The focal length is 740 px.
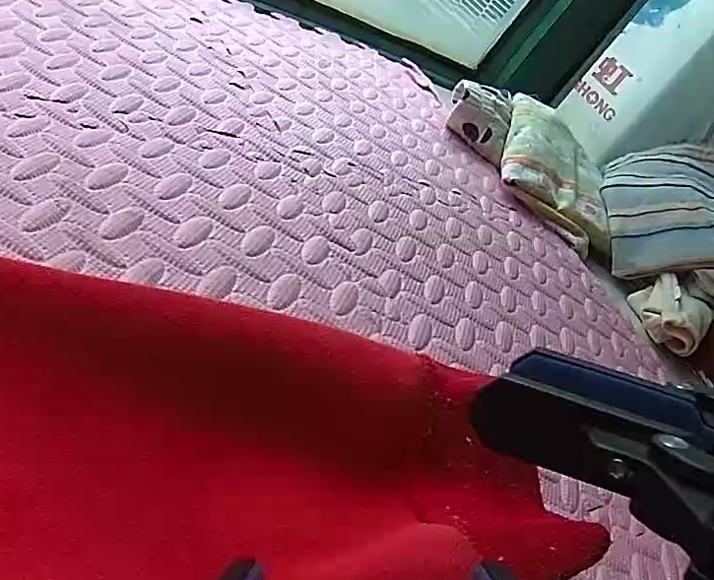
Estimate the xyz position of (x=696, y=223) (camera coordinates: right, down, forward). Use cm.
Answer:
(31.8, -7.1, 63.9)

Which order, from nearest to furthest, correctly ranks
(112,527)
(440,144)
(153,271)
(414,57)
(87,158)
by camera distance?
(112,527) < (153,271) < (87,158) < (440,144) < (414,57)

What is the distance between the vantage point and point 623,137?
109.3 cm

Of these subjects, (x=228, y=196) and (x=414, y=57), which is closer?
(x=228, y=196)

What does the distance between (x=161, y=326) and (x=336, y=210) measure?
28.7 cm

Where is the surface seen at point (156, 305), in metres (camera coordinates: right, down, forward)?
(-0.046, 0.003, 0.164)

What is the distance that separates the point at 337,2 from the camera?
78.6cm

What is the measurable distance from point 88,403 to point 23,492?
0.083 ft

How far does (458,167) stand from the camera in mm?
628

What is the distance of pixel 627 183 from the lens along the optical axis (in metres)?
0.702

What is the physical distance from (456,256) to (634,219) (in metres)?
0.274

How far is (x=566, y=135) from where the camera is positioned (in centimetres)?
72.4

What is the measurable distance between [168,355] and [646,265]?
579 mm

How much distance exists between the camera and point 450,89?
853 millimetres

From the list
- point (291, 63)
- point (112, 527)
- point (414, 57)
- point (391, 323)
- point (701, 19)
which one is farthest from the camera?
point (701, 19)

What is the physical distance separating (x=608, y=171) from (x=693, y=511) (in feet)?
2.269

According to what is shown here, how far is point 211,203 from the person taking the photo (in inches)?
14.65

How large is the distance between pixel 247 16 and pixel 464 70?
0.363m

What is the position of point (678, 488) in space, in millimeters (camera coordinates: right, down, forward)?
(64, 38, 132)

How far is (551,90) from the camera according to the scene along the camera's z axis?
3.089ft

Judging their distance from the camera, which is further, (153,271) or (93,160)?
(93,160)

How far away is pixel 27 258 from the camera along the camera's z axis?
0.269 metres

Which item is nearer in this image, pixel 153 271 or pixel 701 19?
pixel 153 271
